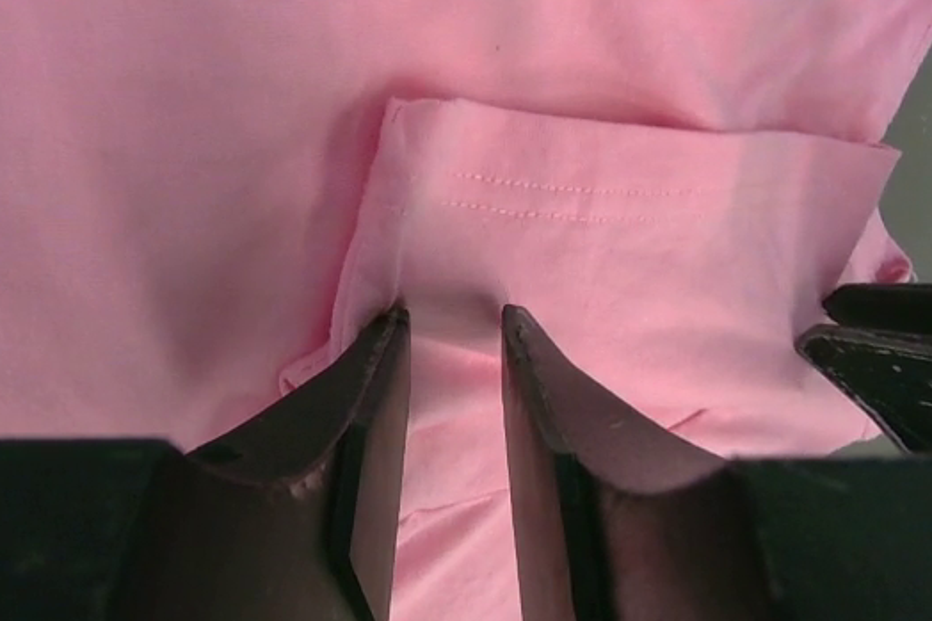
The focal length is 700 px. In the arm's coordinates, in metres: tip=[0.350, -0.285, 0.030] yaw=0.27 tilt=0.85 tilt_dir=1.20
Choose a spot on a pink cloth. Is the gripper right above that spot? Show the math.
Pink cloth: pixel (646, 32)
Spot straight below the gripper: (447, 320)
Offset right in the picture ≈ 0.048 m
Offset up in the picture ≈ 0.061 m
Picture right, in the arm's axes = (cos(yaw), sin(yaw)) = (cos(0.27), sin(0.27)) = (0.964, 0.267)
Picture up, in the arm's axes = (-sin(yaw), cos(yaw)) = (-0.267, 0.964)
Move = offset right · picture right + offset up · picture up = 0.048 · (0.964, 0.267) + 0.061 · (-0.267, 0.964) = (0.030, 0.072) m
New position = tip + move = (0.350, -0.285) + (0.030, 0.072) = (0.380, -0.213) m
Length of the move = √(0.030² + 0.072²) = 0.078 m
Lined up (within 0.02 m)? 0.078 ≥ 0.02, so no
